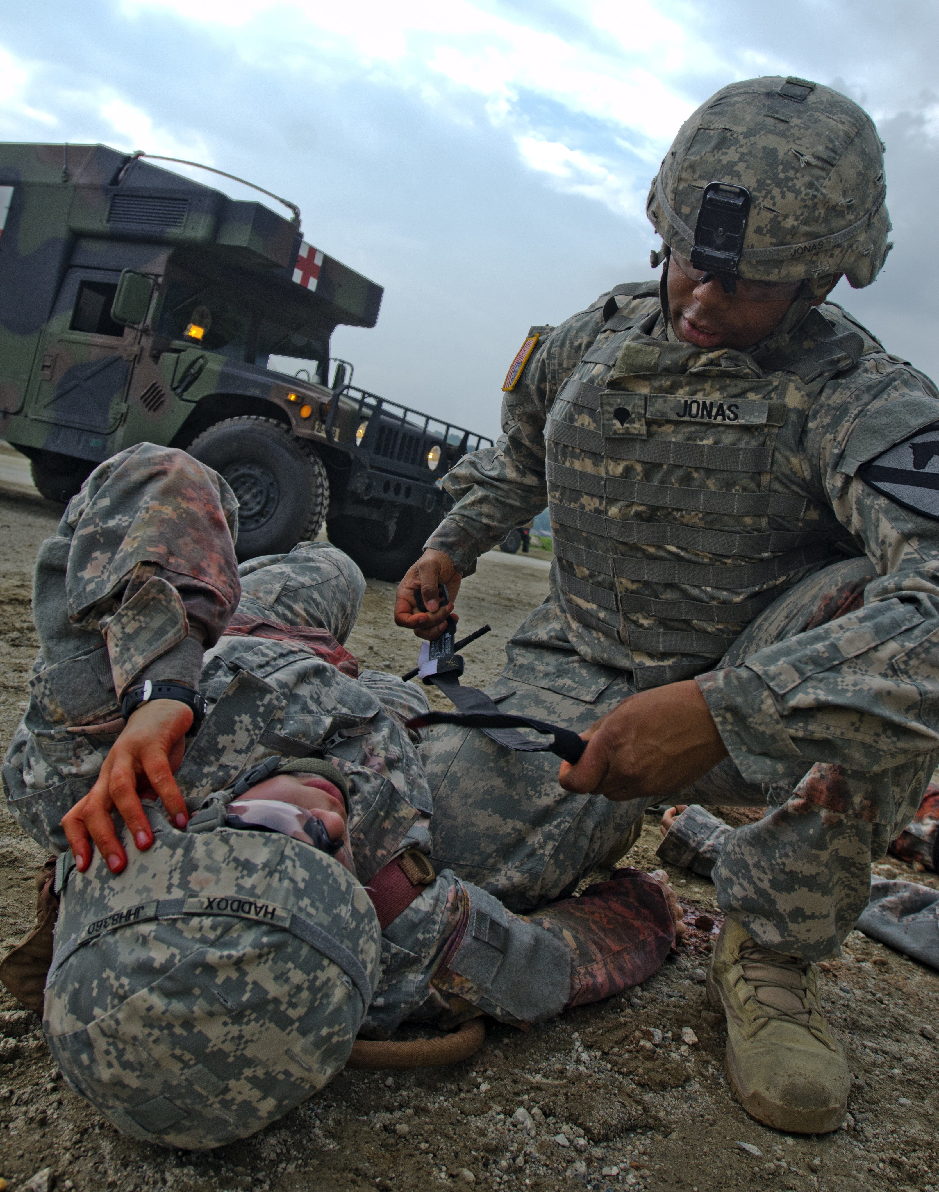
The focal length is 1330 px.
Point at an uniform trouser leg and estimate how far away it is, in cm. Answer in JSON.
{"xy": [524, 788], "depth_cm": 142.3}
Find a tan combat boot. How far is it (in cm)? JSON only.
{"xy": [777, 1036], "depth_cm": 120.8}
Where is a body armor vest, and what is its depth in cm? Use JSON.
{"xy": [688, 485], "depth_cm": 144.5}
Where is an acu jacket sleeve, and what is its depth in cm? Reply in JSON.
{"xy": [516, 452], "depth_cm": 173.3}
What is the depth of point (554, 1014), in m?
1.228
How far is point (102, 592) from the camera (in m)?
1.148
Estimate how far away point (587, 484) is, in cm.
152.5
